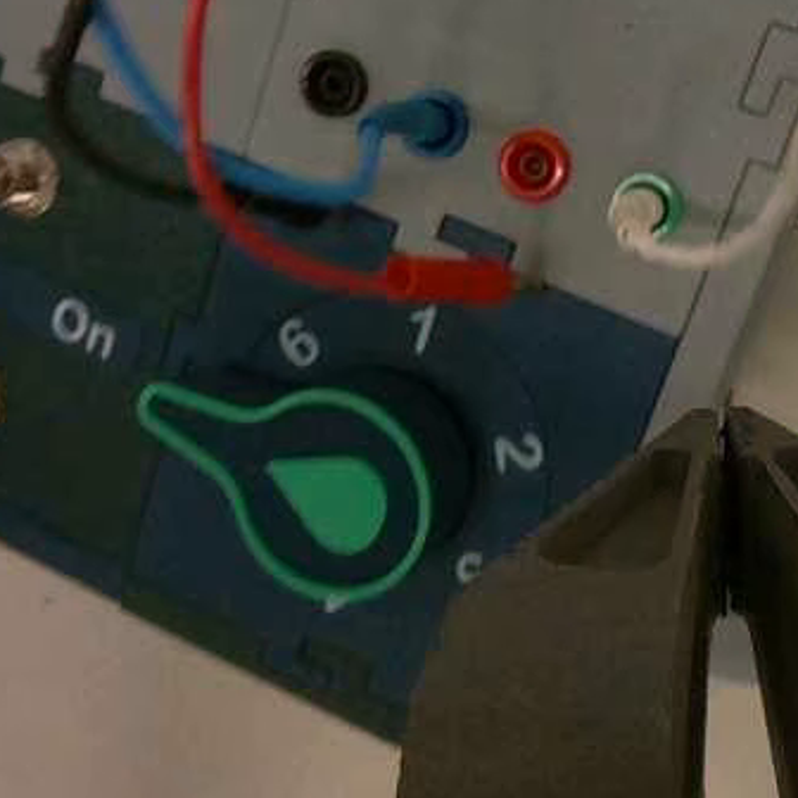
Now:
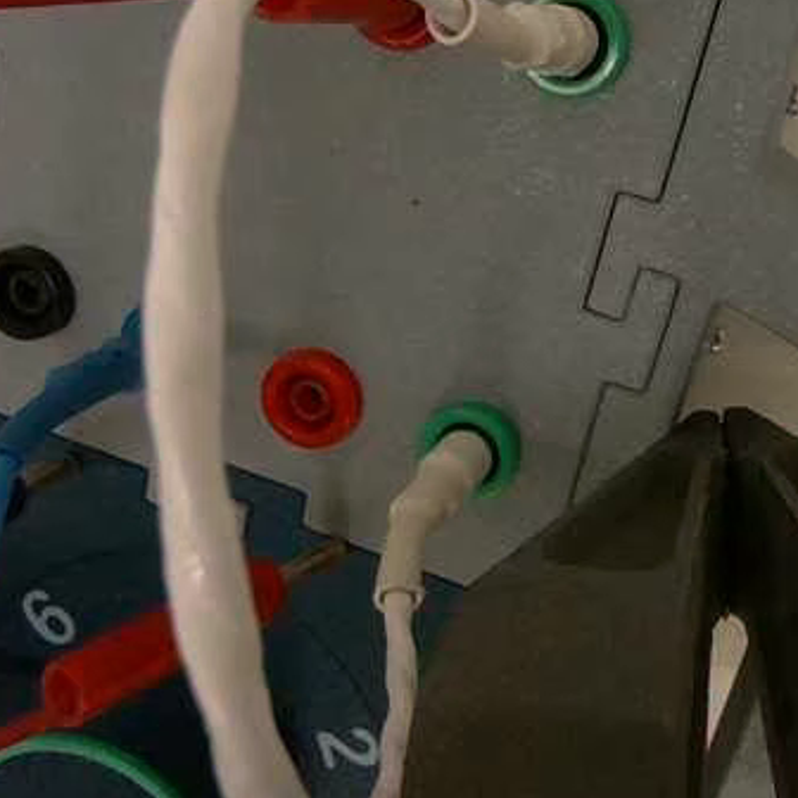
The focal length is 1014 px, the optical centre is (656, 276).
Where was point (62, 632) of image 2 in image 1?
[307, 355]
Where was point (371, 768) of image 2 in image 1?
[537, 473]
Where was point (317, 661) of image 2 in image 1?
[504, 380]
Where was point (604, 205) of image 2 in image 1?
[760, 32]
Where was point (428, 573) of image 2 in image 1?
[600, 308]
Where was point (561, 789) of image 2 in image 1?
on the gripper
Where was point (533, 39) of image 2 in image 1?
out of view
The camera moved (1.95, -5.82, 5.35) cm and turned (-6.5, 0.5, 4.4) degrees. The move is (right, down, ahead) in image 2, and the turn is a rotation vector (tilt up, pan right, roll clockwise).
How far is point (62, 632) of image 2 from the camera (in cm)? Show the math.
Match in image 1: (307, 355)
Lens distortion: small
Corrected for the turn = (307, 355) rotated by (6.5, -0.5, -4.4) degrees = (301, 267)
Disparity in y = 267 − 632 = -365 px
Pixels from centre = 267 − 276 = -9 px
Depth = (focal length × move down − pixels from centre × move ahead) / disparity = (1014 × (-5.82) − (-9) × 5.35) / (-365) = (-5901.48 − (-48.15)) / (-365) = -5853.33 / (-365) = 16.0 cm
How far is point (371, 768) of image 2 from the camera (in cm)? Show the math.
Match in image 1: (537, 473)
Lens distortion: small
Corrected for the turn = (537, 473) rotated by (6.5, -0.5, -4.4) degrees = (541, 365)
Disparity in y = 365 − 768 = -403 px
Pixels from centre = 365 − 276 = 89 px
Depth = (focal length × move down − pixels from centre × move ahead) / disparity = (1014 × (-5.82) − 89 × 5.35) / (-403) = (-5901.48 − 476.15) / (-403) = -6377.63 / (-403) = 15.8 cm
